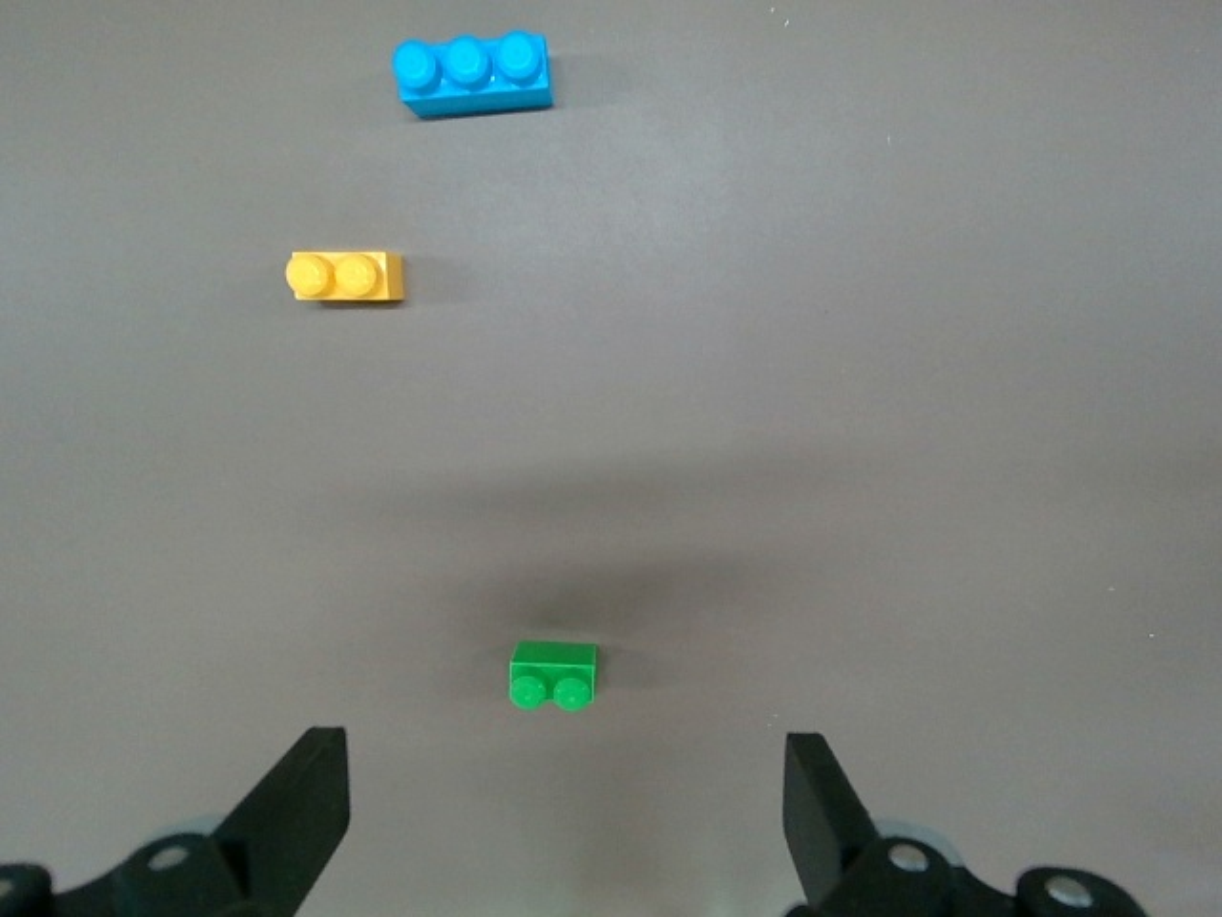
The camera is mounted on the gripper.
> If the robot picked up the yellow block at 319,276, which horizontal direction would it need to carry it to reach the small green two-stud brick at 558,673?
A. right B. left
A. right
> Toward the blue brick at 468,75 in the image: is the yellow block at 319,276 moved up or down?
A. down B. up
B. up
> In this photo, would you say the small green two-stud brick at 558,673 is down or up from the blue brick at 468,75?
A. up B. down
B. down
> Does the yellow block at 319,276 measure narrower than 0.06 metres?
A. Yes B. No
A. Yes
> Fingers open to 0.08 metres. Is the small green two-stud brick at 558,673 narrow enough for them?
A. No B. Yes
B. Yes
